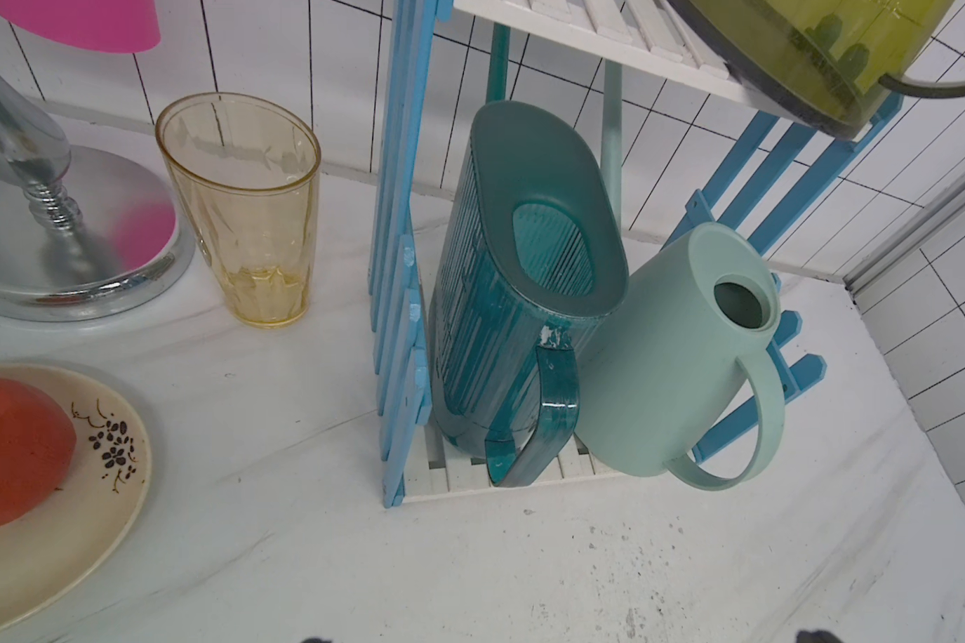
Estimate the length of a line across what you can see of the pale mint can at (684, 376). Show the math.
Actual size ≈ 18.8 cm
Endpoints: (665, 471), (717, 224)
Apparent size = √((717 − 665)² + (471 − 224)²) = 252 px
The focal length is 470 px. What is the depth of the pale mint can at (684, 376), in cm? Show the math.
Distance = focal length × actual size / apparent size = 470 × 18.8 / 252 = 35.1 cm
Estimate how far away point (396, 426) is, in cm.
29.0
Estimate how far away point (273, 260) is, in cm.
31.9
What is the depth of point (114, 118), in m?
0.427
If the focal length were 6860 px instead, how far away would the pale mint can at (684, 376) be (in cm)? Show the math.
Distance = focal length × actual size / apparent size = 6860 × 18.8 / 252 = 511.8 cm
